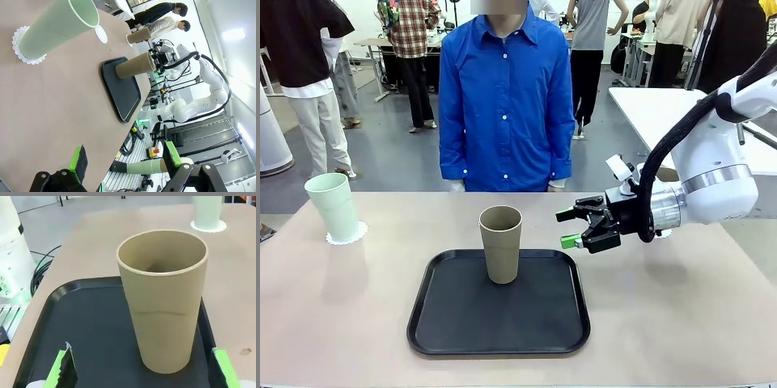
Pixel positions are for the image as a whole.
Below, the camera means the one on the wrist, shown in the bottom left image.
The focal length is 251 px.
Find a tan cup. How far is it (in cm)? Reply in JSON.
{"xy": [162, 300], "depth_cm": 21.5}
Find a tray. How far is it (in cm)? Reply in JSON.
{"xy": [102, 341], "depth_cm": 34.9}
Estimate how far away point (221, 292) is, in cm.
42.0
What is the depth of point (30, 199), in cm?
374.5
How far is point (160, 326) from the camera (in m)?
0.24
